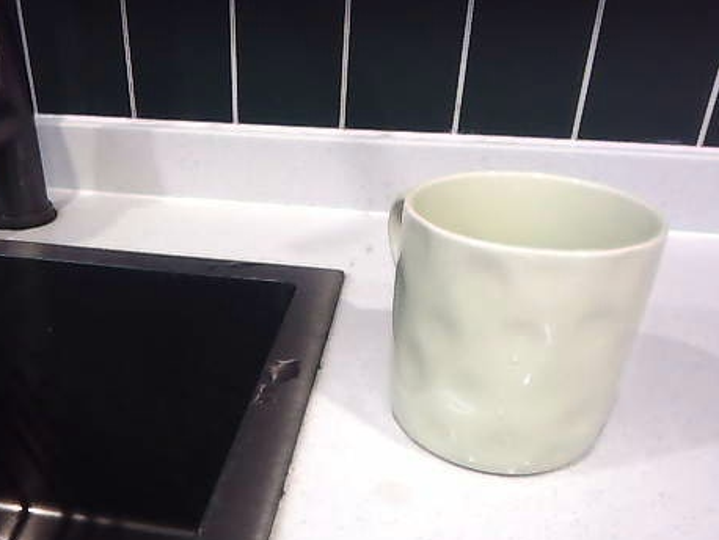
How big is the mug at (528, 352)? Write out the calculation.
True span ≈ 12.1 cm
Edges: (528, 173), (528, 473)
Apparent span = 473 - 173 = 300 px
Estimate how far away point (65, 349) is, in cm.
46.3
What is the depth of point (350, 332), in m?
0.374
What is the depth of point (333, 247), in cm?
47.2
